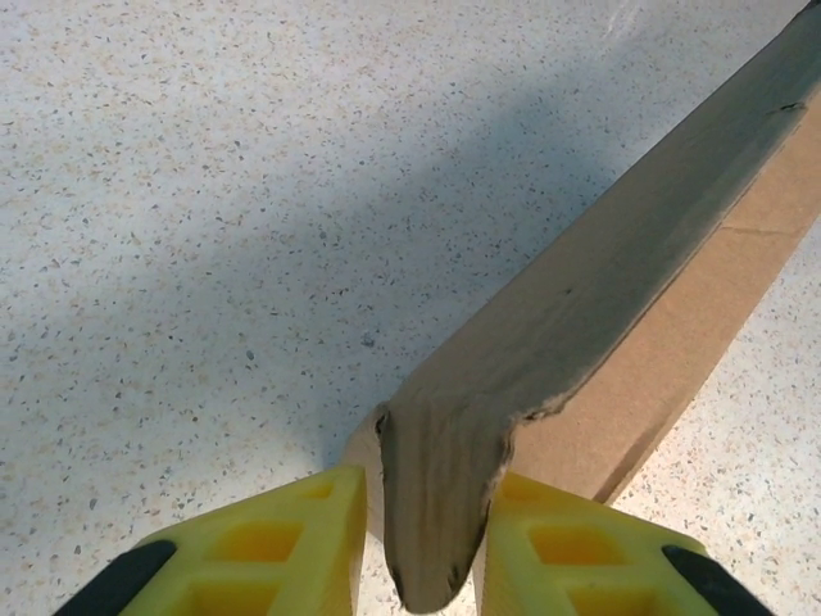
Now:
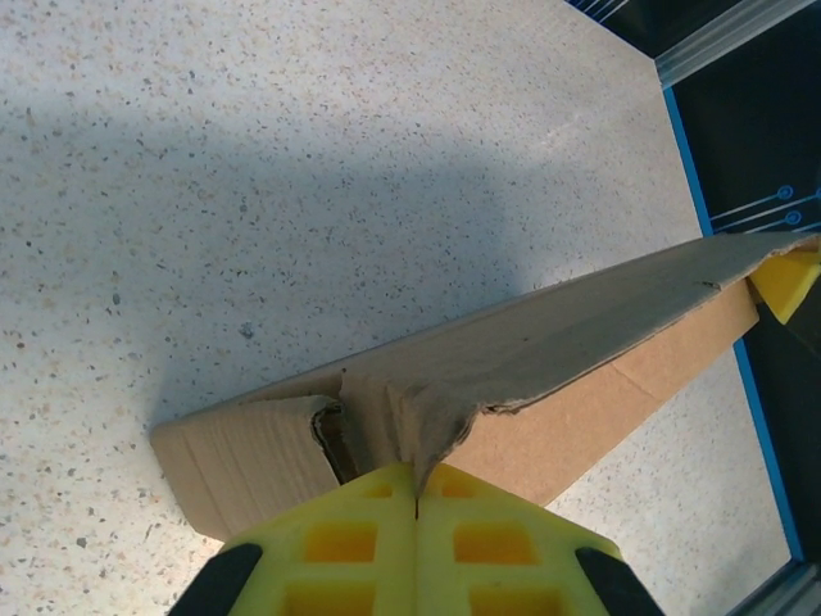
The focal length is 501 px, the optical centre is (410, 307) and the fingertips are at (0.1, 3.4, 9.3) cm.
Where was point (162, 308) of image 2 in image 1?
[289, 348]
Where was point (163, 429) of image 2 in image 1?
[326, 450]
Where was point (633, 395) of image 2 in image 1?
[751, 243]
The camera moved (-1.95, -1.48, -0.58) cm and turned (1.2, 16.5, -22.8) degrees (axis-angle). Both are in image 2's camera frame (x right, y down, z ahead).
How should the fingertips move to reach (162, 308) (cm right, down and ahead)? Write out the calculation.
Same point in image 1: (289, 348)
Lens distortion: small
Without the rotation = (289, 348) rotated by (-1.2, -16.5, 22.8) degrees = (114, 277)
Parallax in x = 114 - 162 = -48 px
Pixels from centre = 114 - 410 = -296 px
Depth = (focal length · move right - pixels from centre · move ahead) / parallax = (501 · (-1.95) - (-296) · (-0.58)) / (-48) = (-976.95 - 171.68) / (-48) = -1148.63 / (-48) = 23.9 cm
Right of the camera = (x - centre x) · depth / focal length = (162 - 410) · 23.9 / 501 = -11.8 cm
Down from the camera = (y - centre y) · depth / focal length = (308 - 307) · 23.9 / 501 = 0.0 cm
Offset = (right, down, depth) - fingertips = (-11.8, 0.0, 23.9) - (0.1, 3.4, 9.3) = (-11.9, -3.4, 14.6) cm
Between the fingers? no
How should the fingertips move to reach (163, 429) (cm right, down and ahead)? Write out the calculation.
Same point in image 1: (326, 450)
Lens distortion: small
Without the rotation = (326, 450) rotated by (-1.2, -16.5, 22.8) degrees = (108, 398)
Parallax in x = 108 - 163 = -55 px
Pixels from centre = 108 - 410 = -302 px
Depth = (focal length · move right - pixels from centre · move ahead) / parallax = (501 · (-1.95) - (-302) · (-0.58)) / (-55) = (-976.95 - 175.16) / (-55) = -1152.11 / (-55) = 20.9 cm
Right of the camera = (x - centre x) · depth / focal length = (163 - 410) · 20.9 / 501 = -10.3 cm
Down from the camera = (y - centre y) · depth / focal length = (429 - 307) · 20.9 / 501 = 5.1 cm
Offset = (right, down, depth) - fingertips = (-10.3, 5.1, 20.9) - (0.1, 3.4, 9.3) = (-10.4, 1.7, 11.6) cm
Between the fingers? no
